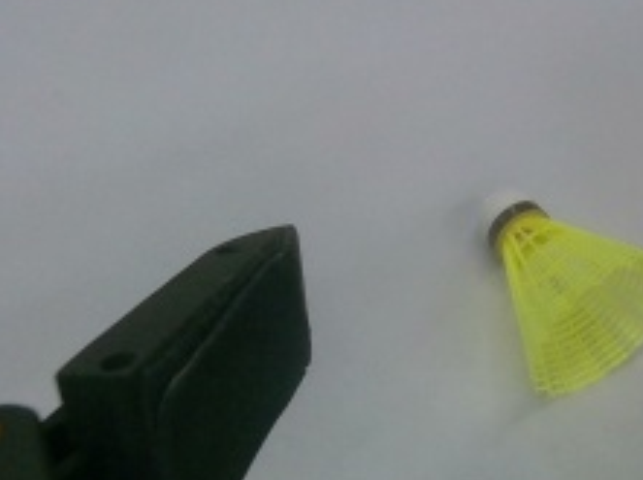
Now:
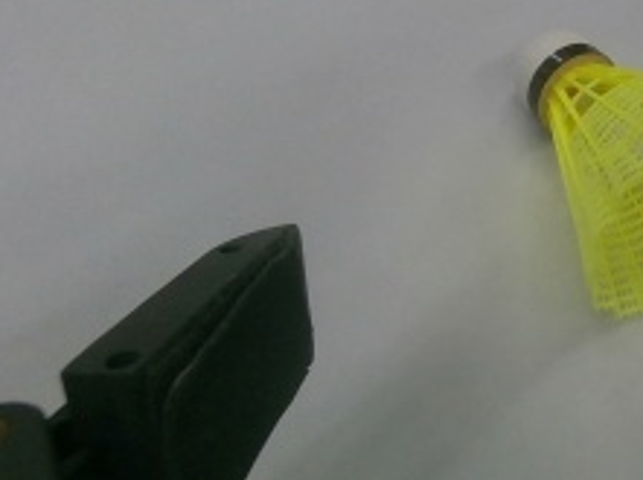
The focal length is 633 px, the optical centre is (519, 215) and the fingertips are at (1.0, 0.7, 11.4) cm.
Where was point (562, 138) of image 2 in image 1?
[513, 272]
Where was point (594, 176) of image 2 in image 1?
[534, 293]
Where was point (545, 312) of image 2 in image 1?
[498, 394]
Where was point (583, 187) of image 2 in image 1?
[526, 301]
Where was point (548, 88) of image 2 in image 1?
[503, 233]
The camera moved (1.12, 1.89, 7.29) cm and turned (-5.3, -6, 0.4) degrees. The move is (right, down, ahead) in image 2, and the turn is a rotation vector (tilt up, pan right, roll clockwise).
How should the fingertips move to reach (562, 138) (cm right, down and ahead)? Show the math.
Same point in image 1: (513, 272)
Lens distortion: small
Corrected for the turn = (513, 272) rotated by (5.3, 6, -0.4) degrees = (580, 213)
Shift in y = 213 - 138 = 75 px
Pixels from centre = 213 - 215 = -2 px
Depth = (focal length · move down - pixels from centre · move ahead) / shift = (633 · 1.89 - (-2) · 7.29) / 75 = (1196.37 - (-14.58)) / 75 = 1210.95 / 75 = 16.1 cm
Right of the camera = (x - centre x) · depth / focal length = (562 - 519) · 16.1 / 633 = 1.1 cm
Down from the camera = (y - centre y) · depth / focal length = (138 - 215) · 16.1 / 633 = -2.0 cm
From the fingertips = (right, down, depth) - fingertips = (1.1, -2.0, 16.1) - (1.0, 0.7, 11.4) = (0.1, -2.7, 4.7) cm
Would closing now pinch that exact spot? no
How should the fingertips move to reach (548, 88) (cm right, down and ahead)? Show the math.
Same point in image 1: (503, 233)
Lens distortion: small
Corrected for the turn = (503, 233) rotated by (5.3, 6, -0.4) degrees = (569, 174)
Shift in y = 174 - 88 = 86 px
Pixels from centre = 174 - 215 = -41 px
Depth = (focal length · move down - pixels from centre · move ahead) / shift = (633 · 1.89 - (-41) · 7.29) / 86 = (1196.37 - (-298.89)) / 86 = 1495.26 / 86 = 17.4 cm
Right of the camera = (x - centre x) · depth / focal length = (548 - 519) · 17.4 / 633 = 0.8 cm
Down from the camera = (y - centre y) · depth / focal length = (88 - 215) · 17.4 / 633 = -3.5 cm
From the fingertips = (right, down, depth) - fingertips = (0.8, -3.5, 17.4) - (1.0, 0.7, 11.4) = (-0.2, -4.2, 6.0) cm
Would closing now pinch that exact spot? no
